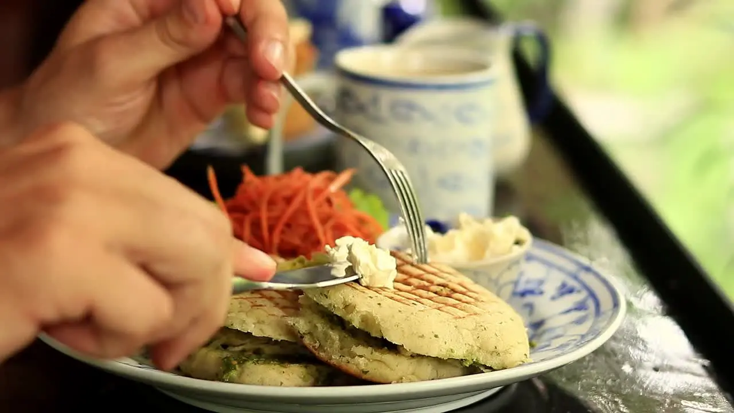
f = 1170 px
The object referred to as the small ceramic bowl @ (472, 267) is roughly 6.8 centimetres long.
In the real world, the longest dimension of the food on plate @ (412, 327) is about 9.2 centimetres.
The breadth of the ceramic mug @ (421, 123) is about 10.1 centimetres.
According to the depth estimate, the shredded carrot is 57.2 centimetres from the camera.
